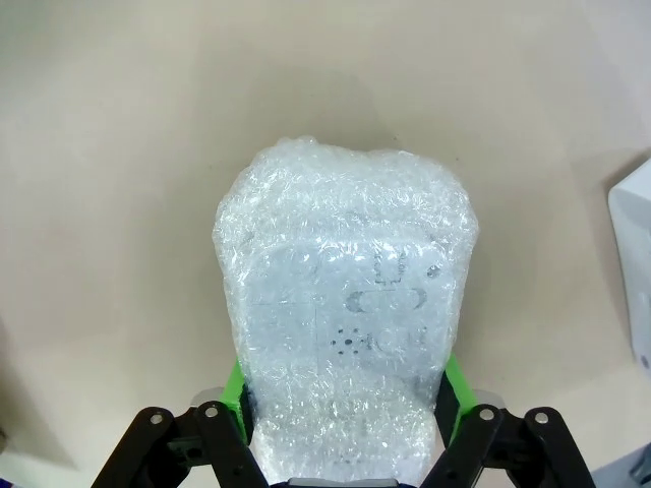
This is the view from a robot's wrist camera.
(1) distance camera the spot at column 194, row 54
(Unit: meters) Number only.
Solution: 0.137
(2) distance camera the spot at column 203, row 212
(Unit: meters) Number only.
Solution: 0.160
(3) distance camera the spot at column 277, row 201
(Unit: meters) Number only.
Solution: 0.108
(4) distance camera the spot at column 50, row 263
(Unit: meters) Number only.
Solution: 0.173
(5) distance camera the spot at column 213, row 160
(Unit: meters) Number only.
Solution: 0.152
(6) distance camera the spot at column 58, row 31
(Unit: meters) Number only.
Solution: 0.130
